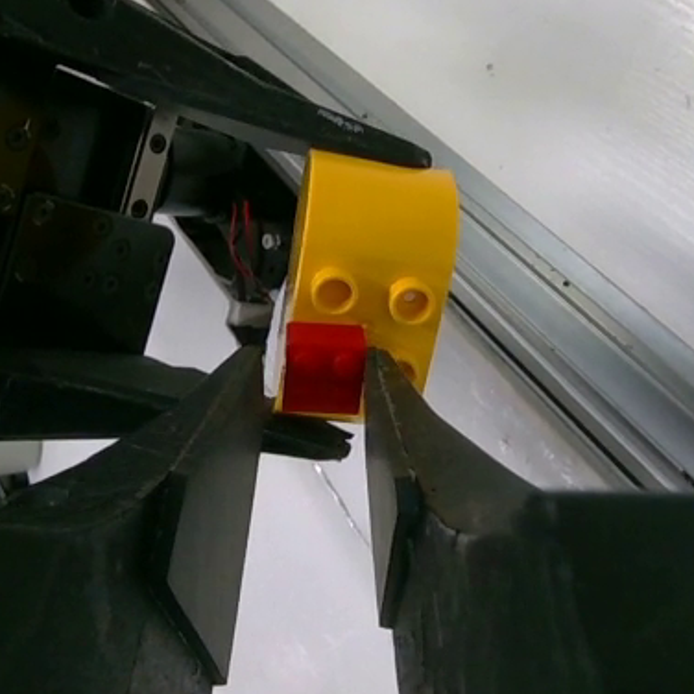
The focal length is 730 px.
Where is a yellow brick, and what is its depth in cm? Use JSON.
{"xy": [379, 248], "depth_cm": 14.8}
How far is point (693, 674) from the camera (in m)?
0.029
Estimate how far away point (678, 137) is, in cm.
28.5
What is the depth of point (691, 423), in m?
0.285
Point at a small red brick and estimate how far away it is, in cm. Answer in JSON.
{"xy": [323, 366], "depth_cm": 14.3}
